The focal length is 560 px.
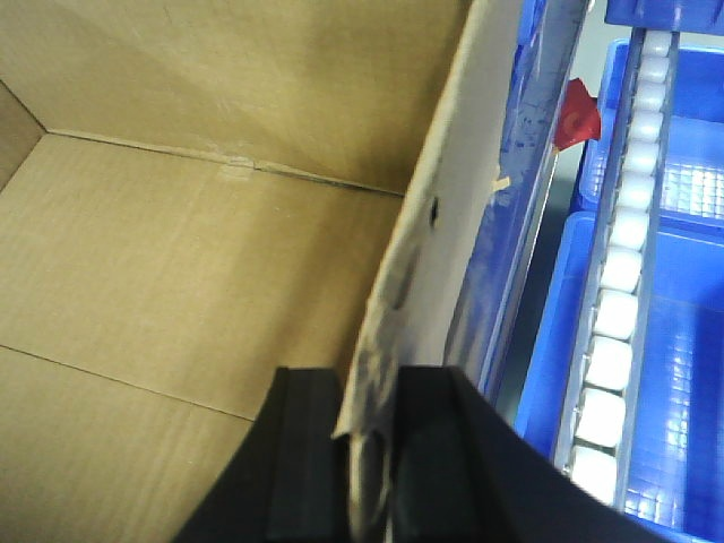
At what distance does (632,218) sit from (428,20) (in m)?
0.273

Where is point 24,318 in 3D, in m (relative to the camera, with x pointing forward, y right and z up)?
(0.329, -0.196, -0.038)

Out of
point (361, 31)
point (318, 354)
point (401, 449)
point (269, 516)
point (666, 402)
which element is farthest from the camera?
point (666, 402)

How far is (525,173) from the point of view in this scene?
415 millimetres

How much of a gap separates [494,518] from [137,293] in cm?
29.9

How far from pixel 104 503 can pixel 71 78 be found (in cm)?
24.3

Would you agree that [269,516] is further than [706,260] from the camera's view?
No

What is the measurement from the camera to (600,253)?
0.408 meters

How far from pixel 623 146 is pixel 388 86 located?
28.3 centimetres

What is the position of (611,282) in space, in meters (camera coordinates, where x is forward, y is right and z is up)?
(0.393, 0.174, -0.020)

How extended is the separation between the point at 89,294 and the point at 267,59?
0.173 metres

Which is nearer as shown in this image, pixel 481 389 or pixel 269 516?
pixel 269 516

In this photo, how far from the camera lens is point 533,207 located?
41.1 centimetres

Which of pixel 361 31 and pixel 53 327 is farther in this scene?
pixel 53 327

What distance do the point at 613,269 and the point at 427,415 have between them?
0.344 meters

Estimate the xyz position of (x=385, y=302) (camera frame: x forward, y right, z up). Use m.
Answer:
(0.095, 0.004, -0.008)

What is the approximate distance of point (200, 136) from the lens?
354 mm

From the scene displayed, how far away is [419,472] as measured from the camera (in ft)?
0.282

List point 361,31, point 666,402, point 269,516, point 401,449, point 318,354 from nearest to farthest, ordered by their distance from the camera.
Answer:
point 269,516
point 401,449
point 361,31
point 318,354
point 666,402

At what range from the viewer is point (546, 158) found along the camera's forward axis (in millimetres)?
439

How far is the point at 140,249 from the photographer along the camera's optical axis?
0.342 m

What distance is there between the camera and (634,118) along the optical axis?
48.2cm

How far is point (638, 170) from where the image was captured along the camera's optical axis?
0.447 m
